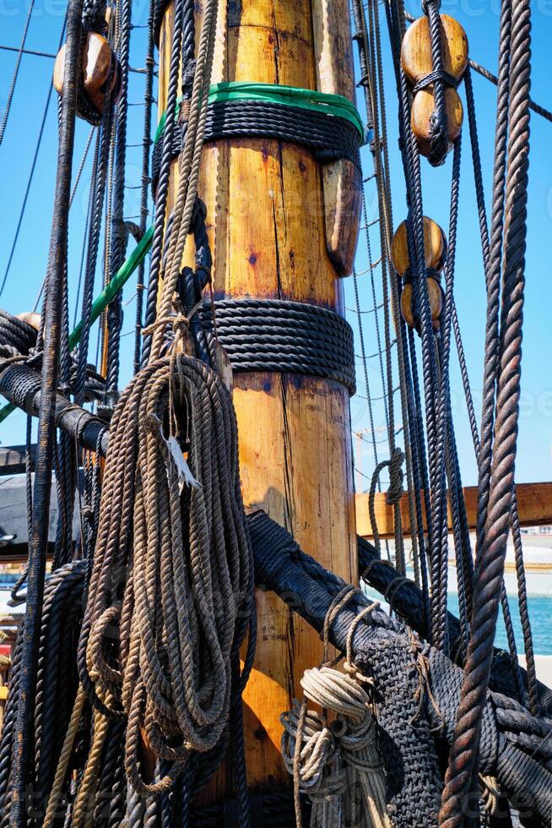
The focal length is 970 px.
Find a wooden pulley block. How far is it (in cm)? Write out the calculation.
Location: (424, 68)
Edge pixels: (426, 156), (441, 14)
Size in the image = √((441 − 426)² + (156 − 14)²) = 143 px
Physical size ≈ 37.0 cm
Depth = focal length × physical size ÷ size in the image = 970 × 37.0 ÷ 143 = 251.0 cm
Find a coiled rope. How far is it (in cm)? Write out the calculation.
Location: (169, 567)
Edge pixels: (159, 790), (179, 354)
Size in the image = √((179 − 159)² + (790 − 354)²) = 436 px
Physical size ≈ 83.5 cm
Depth = focal length × physical size ÷ size in the image = 970 × 83.5 ÷ 436 = 185.8 cm
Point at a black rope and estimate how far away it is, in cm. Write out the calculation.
Location: (273, 128)
Edge pixels: (159, 136), (357, 129)
Size in the image = √((357 − 159)² + (136 − 129)²) = 198 px
Physical size ≈ 47.8 cm
Depth = focal length × physical size ÷ size in the image = 970 × 47.8 ÷ 198 = 234.2 cm
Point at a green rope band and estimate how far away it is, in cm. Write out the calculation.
Location: (280, 98)
Edge pixels: (179, 98), (354, 106)
Size in the image = √((354 − 179)² + (106 − 98)²) = 175 px
Physical size ≈ 42.9 cm
Depth = focal length × physical size ÷ size in the image = 970 × 42.9 ÷ 175 = 237.8 cm
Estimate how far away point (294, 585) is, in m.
2.035
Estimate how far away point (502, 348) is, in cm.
162.2
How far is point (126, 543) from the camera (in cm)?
189.6
